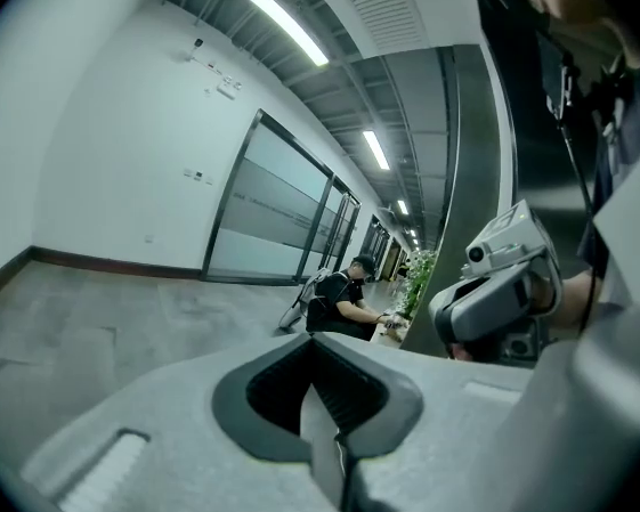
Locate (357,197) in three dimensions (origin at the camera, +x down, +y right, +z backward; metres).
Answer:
(-1.585, 1.035, -4.498)

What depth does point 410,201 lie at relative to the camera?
183.40 inches

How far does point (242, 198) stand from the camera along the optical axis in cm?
226.4

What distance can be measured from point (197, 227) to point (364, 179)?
4.34 m

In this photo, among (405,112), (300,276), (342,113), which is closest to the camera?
(405,112)

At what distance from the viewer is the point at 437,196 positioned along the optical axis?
3522 mm

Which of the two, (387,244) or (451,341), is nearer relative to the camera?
(451,341)

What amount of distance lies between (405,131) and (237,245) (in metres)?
3.27

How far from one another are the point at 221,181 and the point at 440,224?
5.58 m

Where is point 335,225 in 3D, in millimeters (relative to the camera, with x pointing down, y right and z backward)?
(-749, 390, -4118)

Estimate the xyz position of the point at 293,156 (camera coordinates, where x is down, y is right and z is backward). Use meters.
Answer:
(-1.732, -0.448, -2.712)

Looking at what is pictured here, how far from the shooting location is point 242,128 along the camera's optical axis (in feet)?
6.18

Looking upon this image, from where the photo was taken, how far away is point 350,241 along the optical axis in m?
4.66

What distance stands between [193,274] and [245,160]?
1.73m

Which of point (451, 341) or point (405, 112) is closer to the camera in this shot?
point (451, 341)

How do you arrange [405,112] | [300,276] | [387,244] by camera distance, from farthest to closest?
1. [387,244]
2. [300,276]
3. [405,112]

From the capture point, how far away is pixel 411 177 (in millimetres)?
3510

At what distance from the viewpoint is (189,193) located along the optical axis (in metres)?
1.68

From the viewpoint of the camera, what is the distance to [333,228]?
4.09 m

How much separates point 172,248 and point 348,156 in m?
3.98

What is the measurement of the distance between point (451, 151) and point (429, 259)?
176.4 cm

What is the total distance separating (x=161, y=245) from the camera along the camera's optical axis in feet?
5.14
